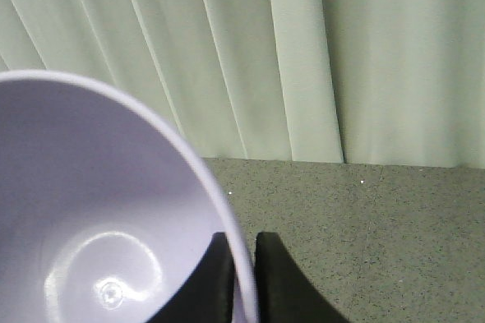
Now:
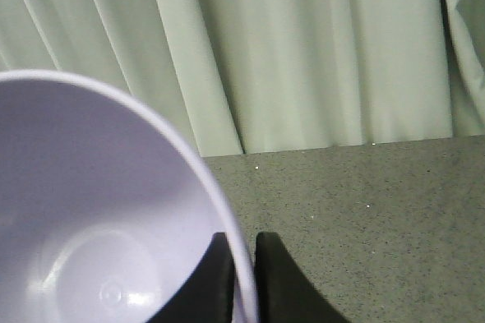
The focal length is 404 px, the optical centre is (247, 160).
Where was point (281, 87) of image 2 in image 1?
[404, 91]
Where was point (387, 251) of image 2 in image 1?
out of view
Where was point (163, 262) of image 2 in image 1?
moved
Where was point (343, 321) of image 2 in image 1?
on the gripper
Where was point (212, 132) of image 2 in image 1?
[311, 136]
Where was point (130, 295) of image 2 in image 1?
moved
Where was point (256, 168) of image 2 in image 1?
[362, 182]
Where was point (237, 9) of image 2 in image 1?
out of view
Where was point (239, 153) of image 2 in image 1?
[339, 161]
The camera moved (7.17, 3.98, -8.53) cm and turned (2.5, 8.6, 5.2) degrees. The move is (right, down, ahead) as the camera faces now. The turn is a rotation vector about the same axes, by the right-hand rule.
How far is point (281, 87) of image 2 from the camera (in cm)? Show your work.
Same point in image 1: (404, 91)
Lens distortion: small
Without the rotation = (404, 91) rotated by (-2.5, -8.6, -5.2) degrees = (331, 101)
Disparity in x = 331 - 281 = 50 px
Pixels from centre = 331 - 247 = 84 px
Depth = (focal length * move right - pixels from centre * move ahead) / disparity = (404 * 7.17 - 84 * (-8.53)) / 50 = (2896.68 - (-716.52)) / 50 = 3613.2 / 50 = 72.3 cm
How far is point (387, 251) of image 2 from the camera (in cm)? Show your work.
Same point in image 1: out of view, so can't triangulate
Depth by eye: about 52.9 cm
